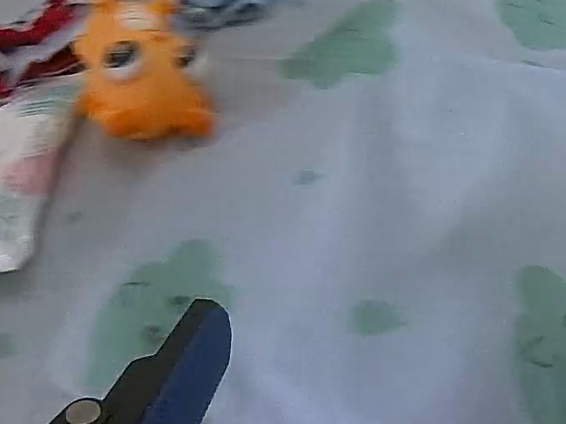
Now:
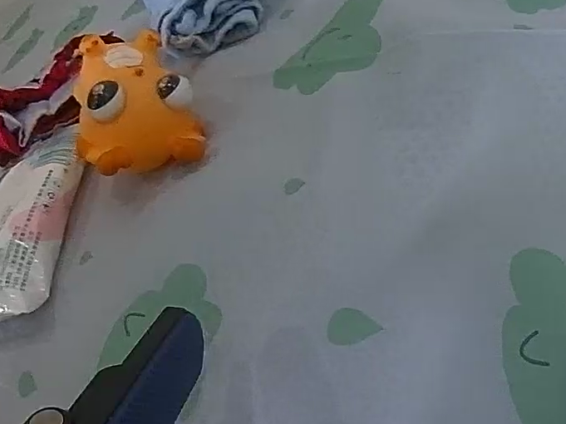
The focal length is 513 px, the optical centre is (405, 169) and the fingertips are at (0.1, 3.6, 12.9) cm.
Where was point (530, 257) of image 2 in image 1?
[533, 273]
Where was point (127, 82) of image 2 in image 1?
[145, 46]
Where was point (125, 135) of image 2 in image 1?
[138, 100]
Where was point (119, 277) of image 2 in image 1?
[115, 243]
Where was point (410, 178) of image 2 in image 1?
[424, 187]
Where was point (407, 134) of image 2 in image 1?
[421, 145]
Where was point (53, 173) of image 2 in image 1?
[45, 124]
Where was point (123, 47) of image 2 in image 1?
[134, 8]
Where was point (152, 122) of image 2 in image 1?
[166, 91]
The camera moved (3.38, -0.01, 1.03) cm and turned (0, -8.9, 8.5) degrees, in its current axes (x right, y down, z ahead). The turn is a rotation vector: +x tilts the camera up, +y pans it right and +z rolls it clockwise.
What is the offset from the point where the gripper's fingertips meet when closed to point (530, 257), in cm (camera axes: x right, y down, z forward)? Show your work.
Same point in image 1: (533, 273)
Lens distortion: small
Without the rotation = (533, 273) rotated by (0, 8.9, -8.5) degrees = (637, 251)
Disparity in x = 637 - 530 = 107 px
Pixels from centre = 637 - 405 = 232 px
Depth = (focal length * move right - pixels from centre * move ahead) / disparity = (513 * 3.38 - 232 * 1.03) / 107 = (1733.94 - 238.96) / 107 = 1494.98 / 107 = 14.0 cm
Right of the camera ~ 3.5 cm
Down from the camera ~ 2.5 cm
From the fingertips = (right, down, depth) - fingertips = (3.5, 2.5, 14.0) - (0.1, 3.6, 12.9) = (3.4, -1.1, 1.1) cm
Between the fingers? maybe
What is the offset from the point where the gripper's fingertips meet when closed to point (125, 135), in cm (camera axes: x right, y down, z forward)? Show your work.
Same point in image 1: (138, 100)
Lens distortion: significant, but it mostly cancels in the depth
Without the rotation = (138, 100) rotated by (0, 8.9, -8.5) degrees = (226, 136)
Disparity in x = 226 - 125 = 101 px
Pixels from centre = 226 - 405 = -179 px
Depth = (focal length * move right - pixels from centre * move ahead) / disparity = (513 * 3.38 - (-179) * 1.03) / 101 = (1733.94 - (-184.37)) / 101 = 1918.31 / 101 = 19.0 cm
Right of the camera ~ -11.6 cm
Down from the camera ~ -1.4 cm
From the fingertips = (right, down, depth) - fingertips = (-11.6, -1.4, 19.0) - (0.1, 3.6, 12.9) = (-11.7, -5.0, 6.1) cm
Between the fingers? no
